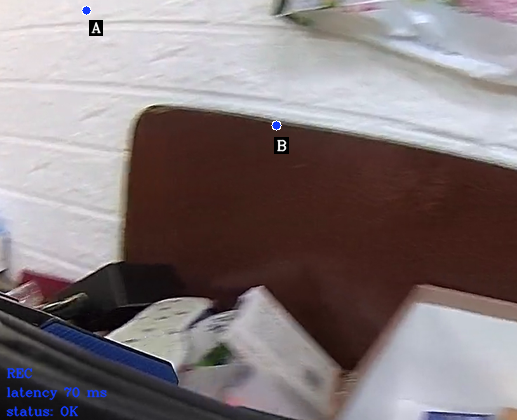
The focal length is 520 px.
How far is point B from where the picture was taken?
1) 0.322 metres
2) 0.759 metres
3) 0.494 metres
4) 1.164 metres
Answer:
3)
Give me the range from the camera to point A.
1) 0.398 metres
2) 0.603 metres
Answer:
2)
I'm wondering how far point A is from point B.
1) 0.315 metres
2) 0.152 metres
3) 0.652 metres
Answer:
1)
